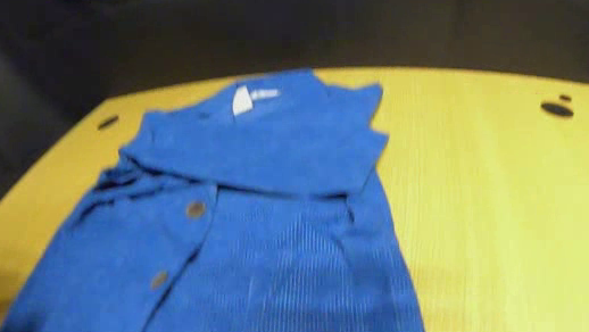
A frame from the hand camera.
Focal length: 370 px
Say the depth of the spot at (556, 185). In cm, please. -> 32.2 cm.
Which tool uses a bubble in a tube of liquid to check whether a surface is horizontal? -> A spirit level
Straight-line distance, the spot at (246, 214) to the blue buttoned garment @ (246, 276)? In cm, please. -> 8.4 cm.
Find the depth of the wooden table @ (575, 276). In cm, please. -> 22.1 cm.
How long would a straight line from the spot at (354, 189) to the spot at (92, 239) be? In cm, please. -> 29.5 cm.
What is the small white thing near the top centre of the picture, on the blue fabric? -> A clothing tag or label
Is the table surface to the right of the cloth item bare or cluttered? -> Bare, apart from dark holes or spots
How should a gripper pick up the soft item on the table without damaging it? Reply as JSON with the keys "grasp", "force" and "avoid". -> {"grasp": "pinch a fold or edge of the fabric", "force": "gentle but firm", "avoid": "pulling on the buttons or the tag"}
